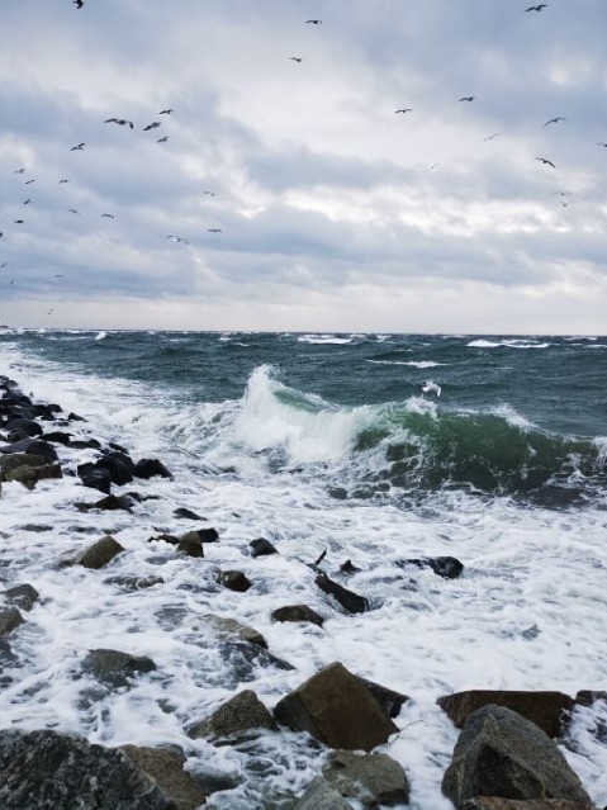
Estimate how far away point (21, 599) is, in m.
4.727
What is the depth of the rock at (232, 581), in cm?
549.2
